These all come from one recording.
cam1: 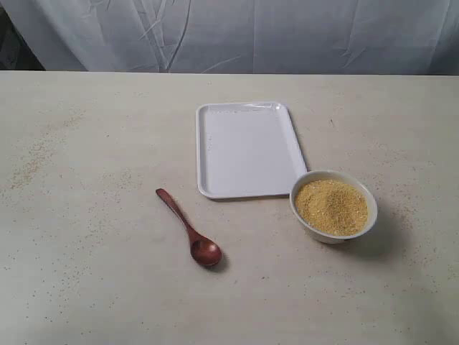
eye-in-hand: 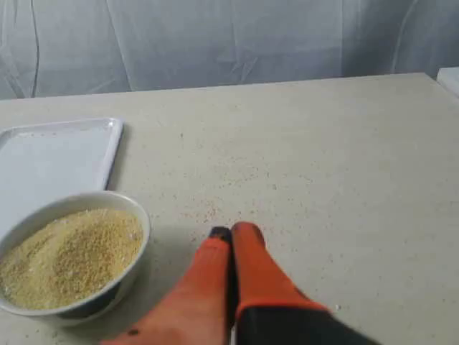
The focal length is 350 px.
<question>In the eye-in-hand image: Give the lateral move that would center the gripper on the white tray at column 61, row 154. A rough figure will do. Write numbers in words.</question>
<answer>Left: twenty-three centimetres.</answer>
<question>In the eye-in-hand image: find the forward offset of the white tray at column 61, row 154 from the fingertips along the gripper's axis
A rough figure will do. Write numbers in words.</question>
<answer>Thirty-seven centimetres.</answer>
